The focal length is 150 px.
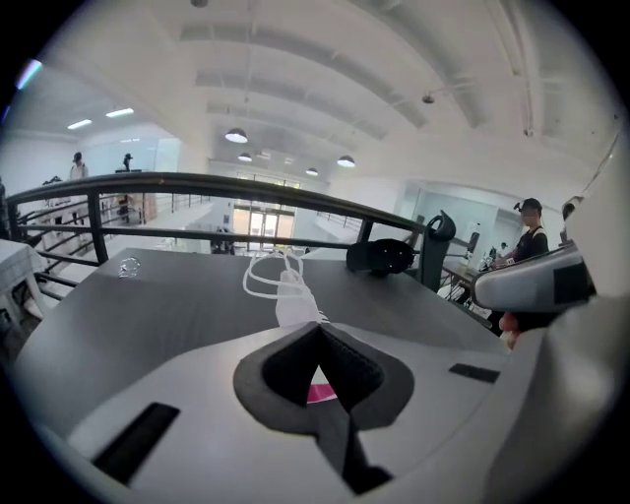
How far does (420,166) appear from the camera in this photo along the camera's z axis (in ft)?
10.754

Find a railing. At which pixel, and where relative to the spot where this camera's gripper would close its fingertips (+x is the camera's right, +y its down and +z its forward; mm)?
[196,181], offset (-450, -303, 320)

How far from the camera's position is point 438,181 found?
2.940 m

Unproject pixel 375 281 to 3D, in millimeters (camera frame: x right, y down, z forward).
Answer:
(229, 123, 559)

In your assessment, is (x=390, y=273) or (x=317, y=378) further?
(x=390, y=273)

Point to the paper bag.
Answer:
(292,301)

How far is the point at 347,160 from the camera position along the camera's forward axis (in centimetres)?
404.4

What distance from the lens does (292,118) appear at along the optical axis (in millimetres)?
3842

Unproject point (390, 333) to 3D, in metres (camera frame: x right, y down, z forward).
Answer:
(0.169, 0.194, 0.300)

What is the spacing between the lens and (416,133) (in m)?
3.156

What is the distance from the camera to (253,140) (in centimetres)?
473.8

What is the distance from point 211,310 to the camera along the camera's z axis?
0.822ft

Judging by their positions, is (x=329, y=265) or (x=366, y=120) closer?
(x=329, y=265)

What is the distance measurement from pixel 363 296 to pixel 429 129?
5027 mm

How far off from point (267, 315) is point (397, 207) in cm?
487.4

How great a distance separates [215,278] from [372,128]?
5546mm

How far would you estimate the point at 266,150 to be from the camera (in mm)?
5227

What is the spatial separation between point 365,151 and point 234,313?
6274mm

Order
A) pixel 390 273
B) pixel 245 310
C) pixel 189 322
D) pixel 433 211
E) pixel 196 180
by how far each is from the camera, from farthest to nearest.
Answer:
pixel 433 211 > pixel 390 273 > pixel 196 180 > pixel 245 310 > pixel 189 322

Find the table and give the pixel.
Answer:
[148,305]
